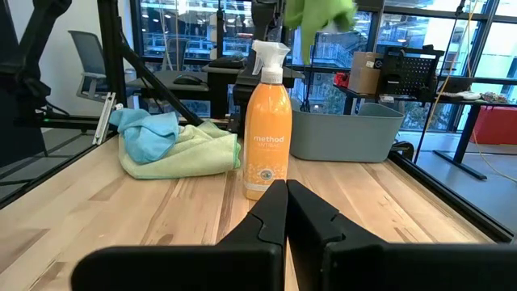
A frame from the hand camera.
**Question:** Nearer to the end effector: the orange spray bottle or the green towel at (203, 153)?
Options: the orange spray bottle | the green towel
**Answer:** the orange spray bottle

